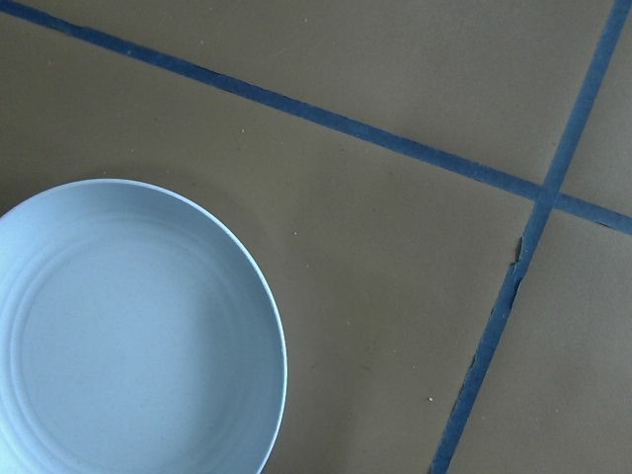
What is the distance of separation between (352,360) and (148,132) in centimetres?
20.0

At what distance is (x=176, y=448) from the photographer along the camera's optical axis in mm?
290

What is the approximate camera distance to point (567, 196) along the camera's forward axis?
10.79 inches

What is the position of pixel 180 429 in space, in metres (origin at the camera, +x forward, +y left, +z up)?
(0.291, 0.087, -0.124)

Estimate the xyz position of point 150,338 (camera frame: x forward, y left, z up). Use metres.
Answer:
(0.296, 0.108, -0.067)

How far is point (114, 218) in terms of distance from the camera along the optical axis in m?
0.290

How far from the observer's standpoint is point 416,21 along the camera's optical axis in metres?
0.288

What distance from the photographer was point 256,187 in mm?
296

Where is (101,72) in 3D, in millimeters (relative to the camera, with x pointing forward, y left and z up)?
(310, 147, 111)

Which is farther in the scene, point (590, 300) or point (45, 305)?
point (45, 305)

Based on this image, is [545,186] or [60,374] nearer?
[545,186]

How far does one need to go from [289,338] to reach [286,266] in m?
0.046

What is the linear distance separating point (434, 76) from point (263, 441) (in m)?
0.246

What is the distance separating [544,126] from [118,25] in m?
0.286

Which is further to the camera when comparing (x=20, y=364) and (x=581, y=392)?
(x=20, y=364)

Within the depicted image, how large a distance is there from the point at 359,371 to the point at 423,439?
0.182ft

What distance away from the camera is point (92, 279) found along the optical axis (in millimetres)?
298

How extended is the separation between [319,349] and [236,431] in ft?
0.233

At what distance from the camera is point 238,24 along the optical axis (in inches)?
11.84

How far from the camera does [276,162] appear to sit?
295 mm

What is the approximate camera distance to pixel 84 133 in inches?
12.23
